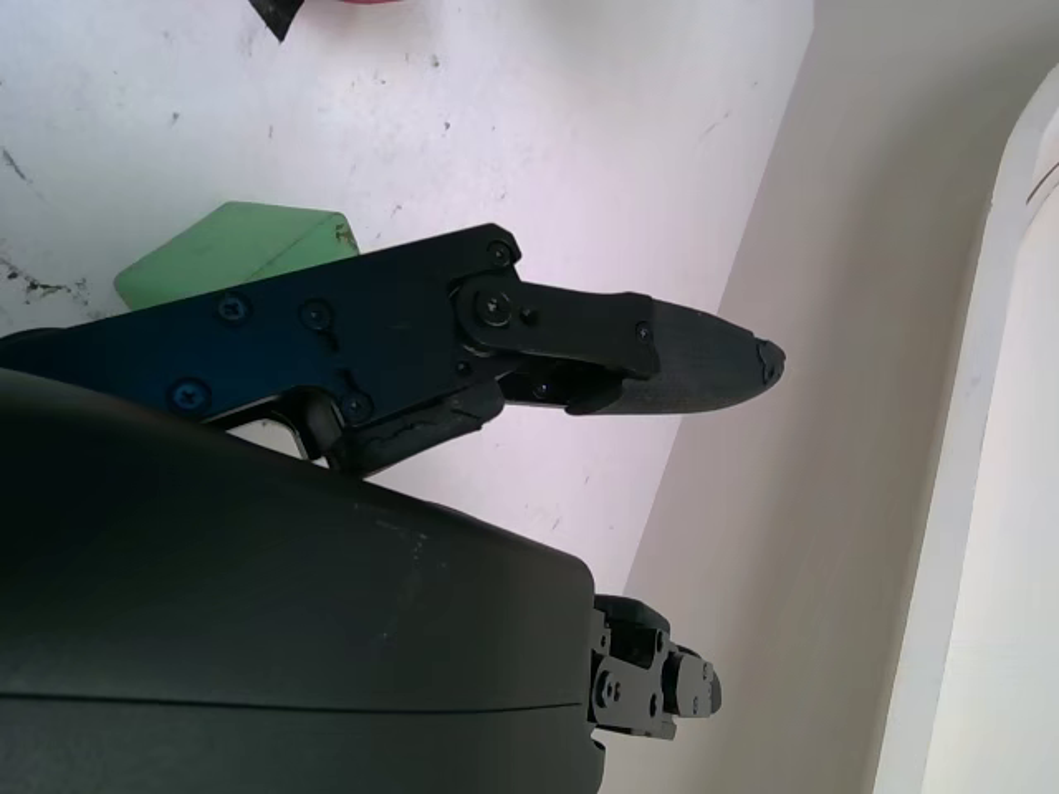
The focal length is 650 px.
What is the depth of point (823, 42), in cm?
98.8
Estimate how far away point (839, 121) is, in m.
1.012
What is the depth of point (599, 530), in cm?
58.5
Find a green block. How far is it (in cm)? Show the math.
Location: (244, 243)
Endpoints: (125, 270), (343, 216)
Apparent span = √((343 − 125)² + (270 − 216)²) = 225 px
Physical span ≈ 6.5 cm
Depth = focal length × physical span / apparent span = 650 × 6.5 / 225 = 18.8 cm
